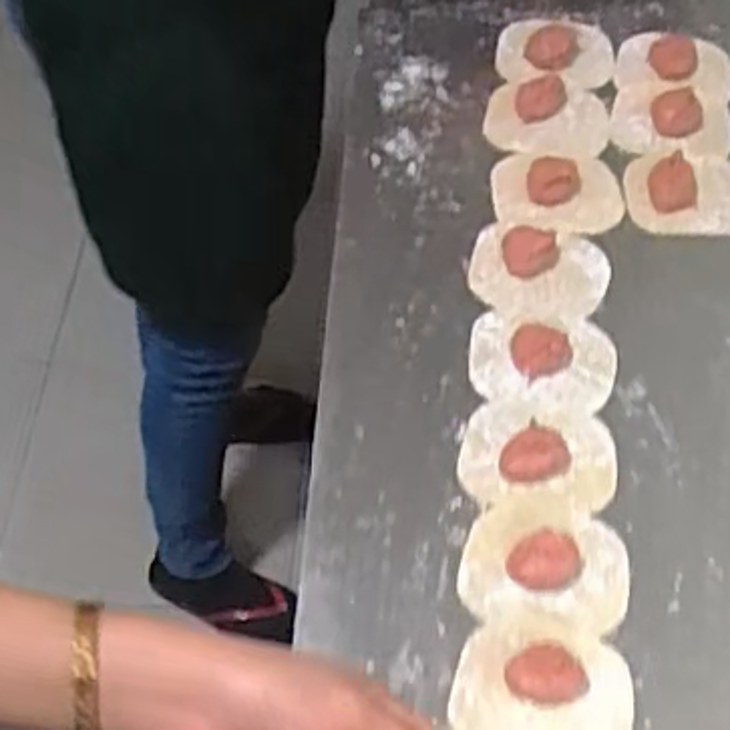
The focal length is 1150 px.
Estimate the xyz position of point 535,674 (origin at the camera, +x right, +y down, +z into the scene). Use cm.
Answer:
(8.2, 14.8, 54.5)

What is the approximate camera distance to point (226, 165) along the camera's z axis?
3.875 ft

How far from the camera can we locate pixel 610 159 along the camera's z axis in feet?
2.626

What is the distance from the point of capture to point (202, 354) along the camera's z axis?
1.205 m

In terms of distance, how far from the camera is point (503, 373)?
2.259 feet

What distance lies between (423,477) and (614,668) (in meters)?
0.147

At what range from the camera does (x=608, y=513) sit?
24.77 inches

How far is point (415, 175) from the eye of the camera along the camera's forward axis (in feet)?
2.628

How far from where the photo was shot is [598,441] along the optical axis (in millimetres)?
665

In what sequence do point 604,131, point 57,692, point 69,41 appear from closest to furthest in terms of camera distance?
point 57,692 → point 604,131 → point 69,41

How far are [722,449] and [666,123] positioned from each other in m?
0.256

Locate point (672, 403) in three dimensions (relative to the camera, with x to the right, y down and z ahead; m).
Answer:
(0.178, 0.023, 0.681)

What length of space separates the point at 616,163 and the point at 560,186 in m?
0.048

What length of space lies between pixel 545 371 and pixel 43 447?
4.793 ft

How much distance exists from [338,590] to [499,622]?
8.7 cm

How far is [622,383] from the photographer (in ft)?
2.238

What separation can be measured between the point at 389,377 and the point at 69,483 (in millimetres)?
1414

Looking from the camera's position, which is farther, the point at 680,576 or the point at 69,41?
the point at 69,41

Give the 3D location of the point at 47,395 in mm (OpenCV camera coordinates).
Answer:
(-535, 50, 1918)

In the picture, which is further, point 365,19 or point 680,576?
point 365,19

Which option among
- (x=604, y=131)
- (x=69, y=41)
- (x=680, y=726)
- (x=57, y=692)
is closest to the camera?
(x=57, y=692)

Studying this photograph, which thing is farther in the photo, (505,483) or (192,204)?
(192,204)

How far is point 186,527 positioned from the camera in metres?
1.358
